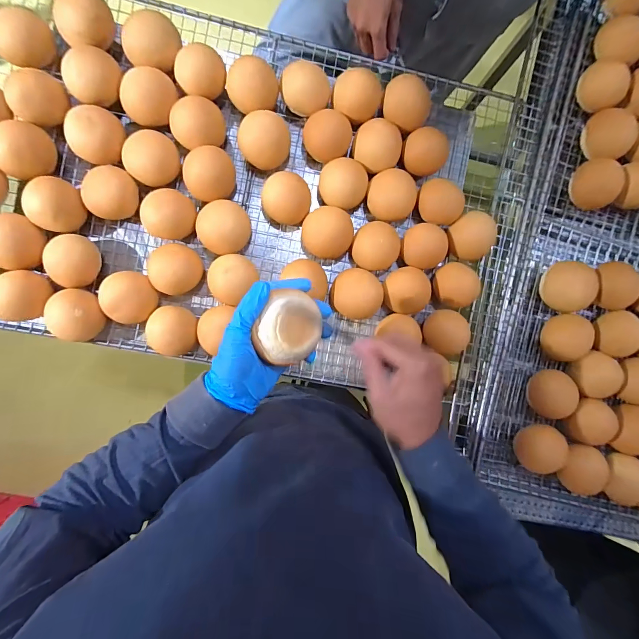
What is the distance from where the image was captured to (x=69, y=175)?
519 millimetres

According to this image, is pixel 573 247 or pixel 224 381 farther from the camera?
pixel 573 247

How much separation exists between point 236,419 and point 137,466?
0.10 m

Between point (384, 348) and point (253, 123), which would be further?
point (253, 123)

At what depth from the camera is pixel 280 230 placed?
0.55 m

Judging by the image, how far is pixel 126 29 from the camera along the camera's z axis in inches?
19.09

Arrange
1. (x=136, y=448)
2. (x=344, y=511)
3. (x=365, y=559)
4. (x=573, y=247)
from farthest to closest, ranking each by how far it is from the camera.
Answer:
(x=573, y=247) → (x=136, y=448) → (x=344, y=511) → (x=365, y=559)

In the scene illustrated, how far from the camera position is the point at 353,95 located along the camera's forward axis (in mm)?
520

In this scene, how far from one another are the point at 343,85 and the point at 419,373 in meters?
0.46

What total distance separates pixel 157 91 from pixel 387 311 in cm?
48.1

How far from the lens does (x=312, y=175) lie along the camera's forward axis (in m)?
0.56

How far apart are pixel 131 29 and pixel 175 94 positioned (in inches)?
4.09

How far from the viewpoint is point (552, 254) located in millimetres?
583

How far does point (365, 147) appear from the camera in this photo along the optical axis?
521mm

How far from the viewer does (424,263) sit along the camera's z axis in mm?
532

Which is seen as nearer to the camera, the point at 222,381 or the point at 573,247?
the point at 222,381

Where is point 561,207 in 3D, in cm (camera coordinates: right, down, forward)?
(40.9, -19.0, 56.7)

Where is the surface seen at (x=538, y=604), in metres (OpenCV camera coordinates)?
(0.193, 0.251, 0.295)

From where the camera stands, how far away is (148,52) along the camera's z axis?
49.9 cm

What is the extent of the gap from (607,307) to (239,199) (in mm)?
630

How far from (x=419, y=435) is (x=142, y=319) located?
0.43 m

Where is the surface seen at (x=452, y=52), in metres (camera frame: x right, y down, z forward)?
(0.247, -0.497, 0.623)

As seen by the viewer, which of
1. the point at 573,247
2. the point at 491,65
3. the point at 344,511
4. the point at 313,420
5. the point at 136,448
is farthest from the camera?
the point at 491,65
